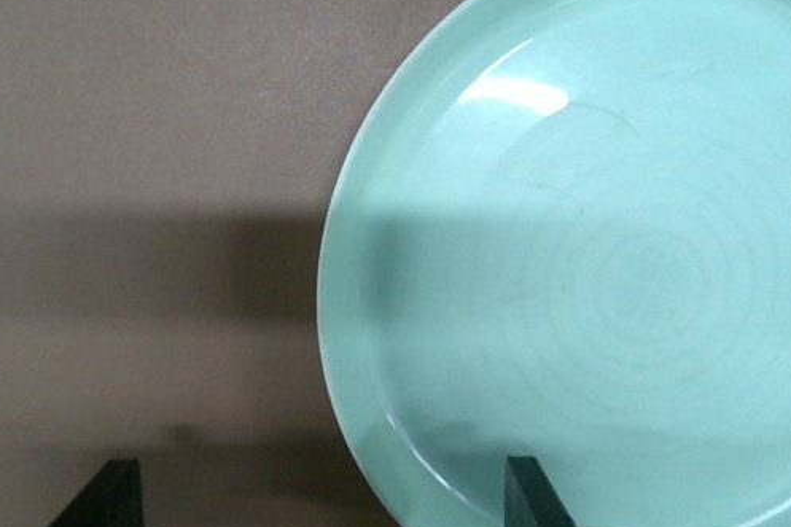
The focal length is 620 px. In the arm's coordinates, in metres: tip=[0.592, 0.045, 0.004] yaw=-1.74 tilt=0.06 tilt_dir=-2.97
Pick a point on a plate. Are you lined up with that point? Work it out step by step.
Plate: pixel (596, 261)
Where the gripper would land: (323, 456)
Error right in the picture ≈ 0.075 m
Error up in the picture ≈ 0.052 m
Picture right, in the arm's axes = (cos(yaw), sin(yaw)) = (cos(-1.74), sin(-1.74)) = (-0.168, -0.986)
Picture up, in the arm's axes = (-sin(yaw), cos(yaw)) = (0.986, -0.168)
Move = error right · picture right + error up · picture up = 0.075 · (-0.168, -0.986) + 0.052 · (0.986, -0.168) = (0.039, -0.083) m
Goal = tip + move = (0.592, 0.045) + (0.039, -0.083) = (0.631, -0.038) m
Distance to move = √(0.039² + (-0.083)²) = 0.092 m
Lined up (within 0.02 m)? 0.092 ≥ 0.02, so no
